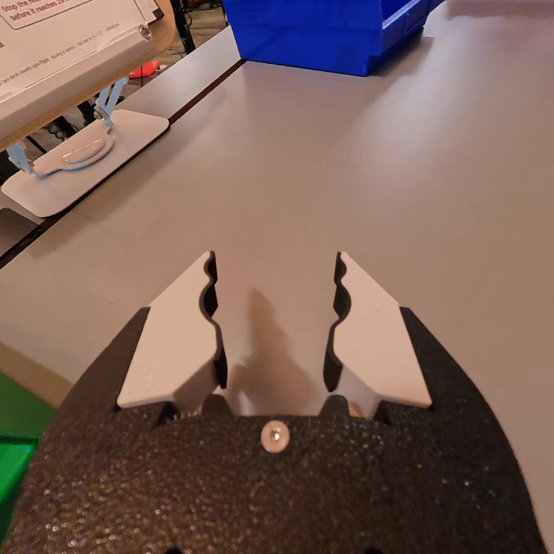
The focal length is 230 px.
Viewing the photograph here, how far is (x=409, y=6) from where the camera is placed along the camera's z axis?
0.30 m

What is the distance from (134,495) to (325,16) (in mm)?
477

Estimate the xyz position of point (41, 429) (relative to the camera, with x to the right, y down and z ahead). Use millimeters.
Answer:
(-123, 80, 122)

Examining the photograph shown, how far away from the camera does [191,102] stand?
0.39m

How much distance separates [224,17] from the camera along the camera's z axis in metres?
3.25

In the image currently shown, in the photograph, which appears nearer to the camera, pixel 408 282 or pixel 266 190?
pixel 408 282

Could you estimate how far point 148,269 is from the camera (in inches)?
8.68

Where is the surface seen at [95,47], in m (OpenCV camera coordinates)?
(-0.183, -0.232, 0.235)

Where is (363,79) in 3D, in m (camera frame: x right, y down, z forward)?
(0.125, -0.284, 0.334)

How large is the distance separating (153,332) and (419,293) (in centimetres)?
16.9

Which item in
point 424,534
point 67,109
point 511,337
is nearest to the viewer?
point 424,534

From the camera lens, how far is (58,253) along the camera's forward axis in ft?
0.83

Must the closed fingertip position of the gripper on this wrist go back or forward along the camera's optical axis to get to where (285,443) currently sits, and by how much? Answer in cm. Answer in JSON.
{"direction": "back", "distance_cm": 10.2}

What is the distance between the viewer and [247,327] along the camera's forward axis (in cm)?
17.6

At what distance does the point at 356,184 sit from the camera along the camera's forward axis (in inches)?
9.14

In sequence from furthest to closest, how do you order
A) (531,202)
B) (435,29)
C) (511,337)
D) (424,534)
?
(435,29), (531,202), (511,337), (424,534)

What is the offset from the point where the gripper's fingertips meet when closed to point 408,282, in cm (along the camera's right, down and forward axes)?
(9.7, 1.8, 2.0)

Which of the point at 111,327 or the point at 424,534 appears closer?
the point at 424,534

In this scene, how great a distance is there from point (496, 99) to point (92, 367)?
1.394 ft

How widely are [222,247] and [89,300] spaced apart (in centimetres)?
13.1

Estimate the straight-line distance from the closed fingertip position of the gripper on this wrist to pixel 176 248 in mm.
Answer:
125

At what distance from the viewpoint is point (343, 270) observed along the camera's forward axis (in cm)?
11.7

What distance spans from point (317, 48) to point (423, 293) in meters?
0.40

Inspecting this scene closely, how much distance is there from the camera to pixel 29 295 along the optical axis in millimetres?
228

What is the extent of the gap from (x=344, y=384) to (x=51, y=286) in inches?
11.49

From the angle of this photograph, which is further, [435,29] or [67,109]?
[435,29]

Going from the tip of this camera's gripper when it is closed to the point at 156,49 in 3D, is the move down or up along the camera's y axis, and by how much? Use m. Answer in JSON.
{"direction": "up", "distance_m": 0.259}
